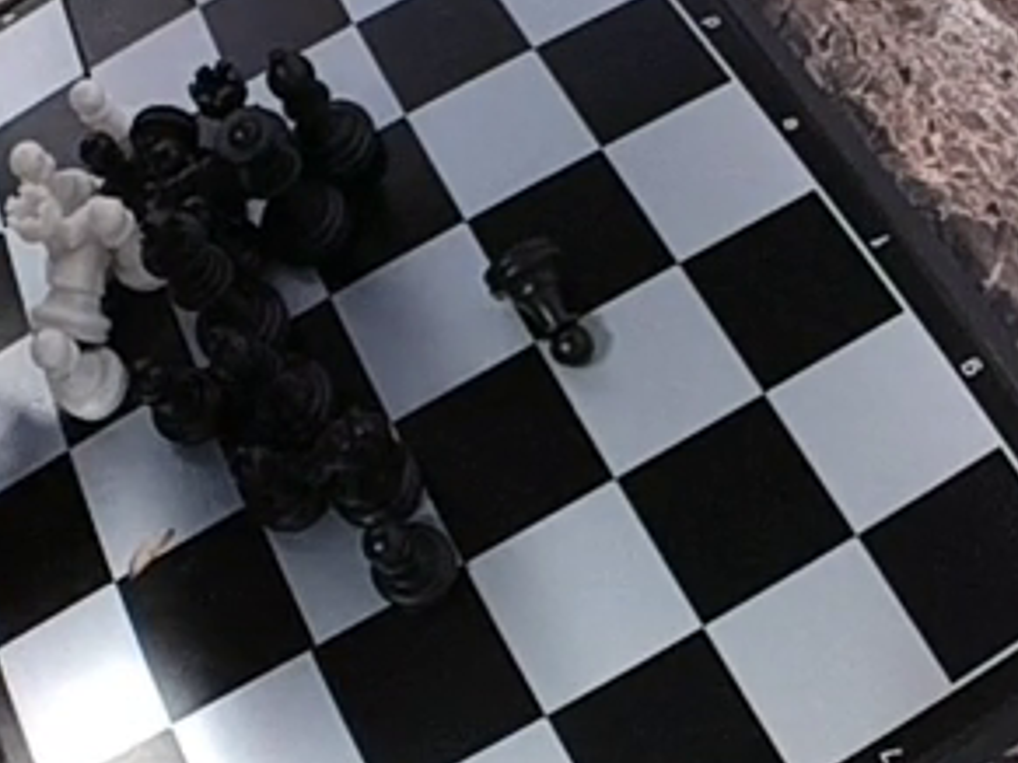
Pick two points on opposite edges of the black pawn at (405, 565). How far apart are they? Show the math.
Physical size ~ 1.6 cm
Edges: (369, 565), (460, 565)
Size in pixels = 460 - 369 = 91 px
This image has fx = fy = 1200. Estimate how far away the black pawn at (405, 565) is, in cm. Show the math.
Depth = focal length * physical size / size in pixels = 1200 * 1.6 / 91 = 21.1 cm
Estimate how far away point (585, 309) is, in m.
0.230
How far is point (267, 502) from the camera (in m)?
0.212
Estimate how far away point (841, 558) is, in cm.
20.8
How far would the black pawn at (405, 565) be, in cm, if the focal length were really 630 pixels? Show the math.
Depth = focal length * physical size / size in pixels = 630 * 1.6 / 91 = 11.1 cm
